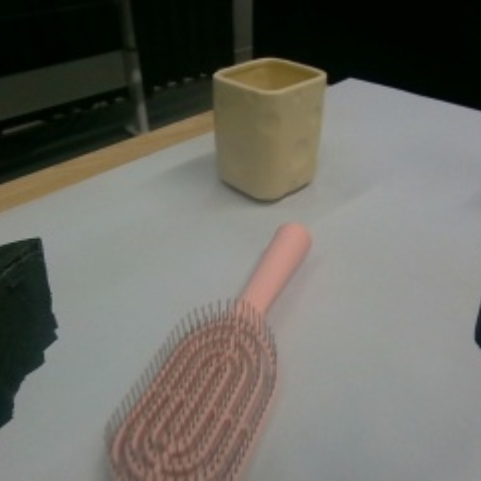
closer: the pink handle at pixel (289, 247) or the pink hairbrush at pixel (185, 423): The pink hairbrush.
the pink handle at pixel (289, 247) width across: 26 millimetres.
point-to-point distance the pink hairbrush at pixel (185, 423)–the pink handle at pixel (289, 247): 151 millimetres.
